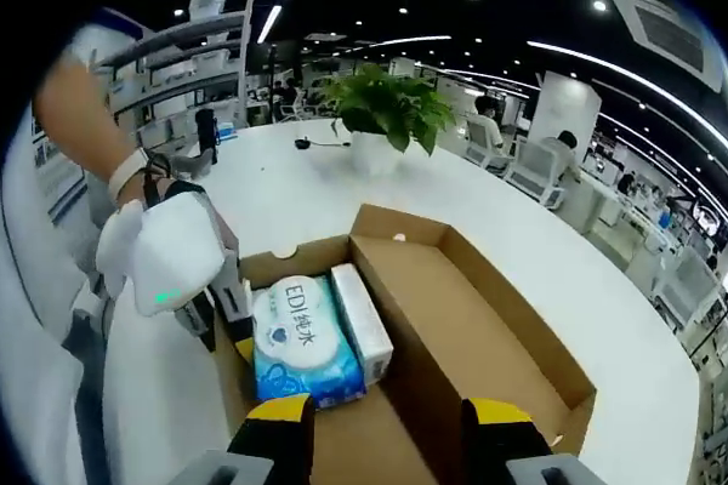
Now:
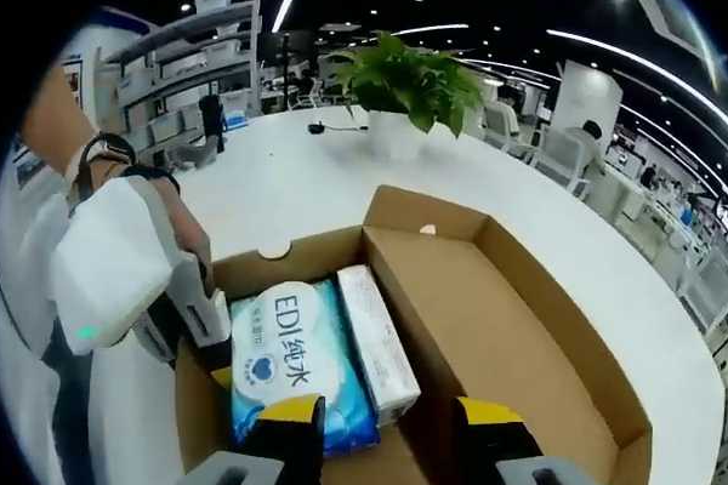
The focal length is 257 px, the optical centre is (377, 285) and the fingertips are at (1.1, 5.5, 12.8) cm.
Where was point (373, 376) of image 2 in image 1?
[359, 338]
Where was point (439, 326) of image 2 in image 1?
[410, 308]
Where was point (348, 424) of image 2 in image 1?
[343, 373]
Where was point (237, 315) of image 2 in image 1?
[257, 299]
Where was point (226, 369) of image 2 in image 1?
[247, 339]
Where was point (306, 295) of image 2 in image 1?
[309, 285]
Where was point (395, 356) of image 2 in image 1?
[375, 325]
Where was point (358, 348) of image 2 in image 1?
[348, 321]
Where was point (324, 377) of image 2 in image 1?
[325, 340]
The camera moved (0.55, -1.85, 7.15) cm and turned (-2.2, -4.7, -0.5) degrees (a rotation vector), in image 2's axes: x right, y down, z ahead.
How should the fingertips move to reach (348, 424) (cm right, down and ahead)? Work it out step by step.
Same point in image 1: (343, 373)
Lens distortion: too large to triangulate
Depth by eye ≈ 13.8 cm
Right of the camera ≈ -1.8 cm
Down from the camera ≈ 8.4 cm
Offset = (right, down, depth) - fingertips = (-1.8, 8.4, 13.8) - (1.1, 5.5, 12.8) = (-2.9, 2.9, 1.0) cm
If I closed now, would that point be between the fingertips? no
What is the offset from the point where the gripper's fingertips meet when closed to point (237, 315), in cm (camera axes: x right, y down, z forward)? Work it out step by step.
Same point in image 1: (257, 299)
Lens distortion: too large to triangulate
Depth by eye ≈ 17.5 cm
Right of the camera ≈ -10.8 cm
Down from the camera ≈ 2.3 cm
Offset = (right, down, depth) - fingertips = (-10.8, 2.3, 17.5) - (1.1, 5.5, 12.8) = (-11.9, -3.2, 4.7) cm
If I closed now, would that point be between the fingertips? no
